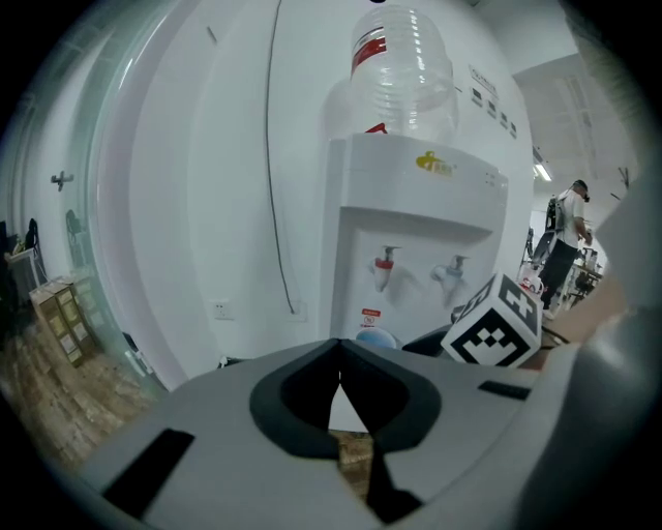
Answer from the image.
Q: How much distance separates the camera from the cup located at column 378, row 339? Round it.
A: 28 cm
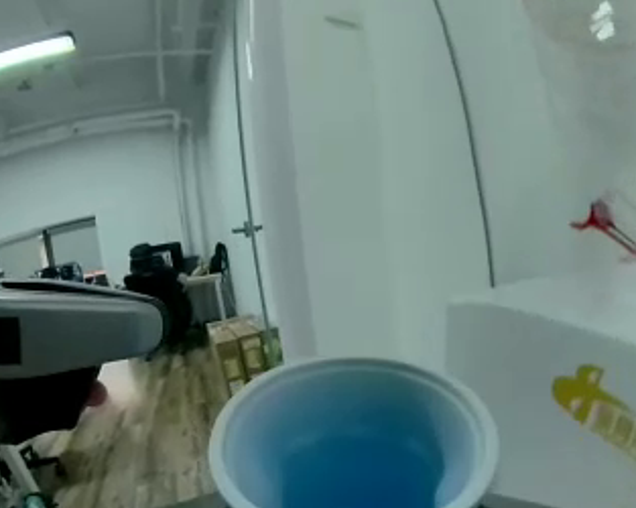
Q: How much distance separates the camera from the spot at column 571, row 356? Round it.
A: 10 cm
